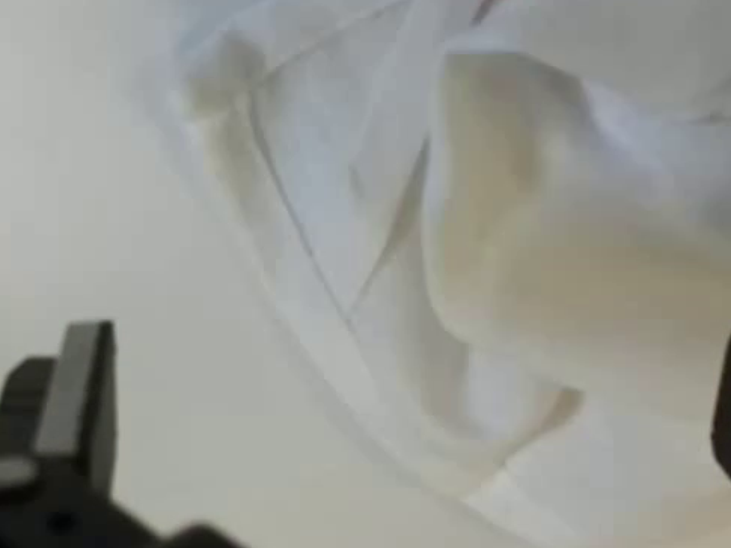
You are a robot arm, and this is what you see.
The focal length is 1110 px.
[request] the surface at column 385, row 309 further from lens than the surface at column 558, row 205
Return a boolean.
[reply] True
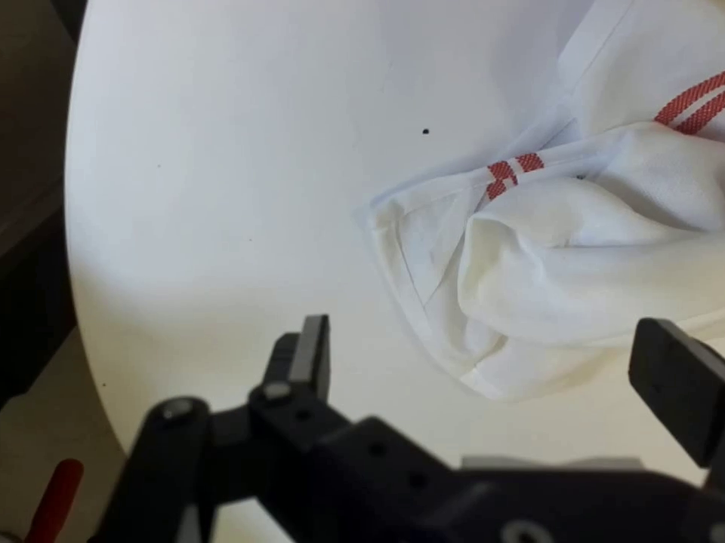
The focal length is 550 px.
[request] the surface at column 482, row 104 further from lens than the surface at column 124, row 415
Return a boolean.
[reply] False
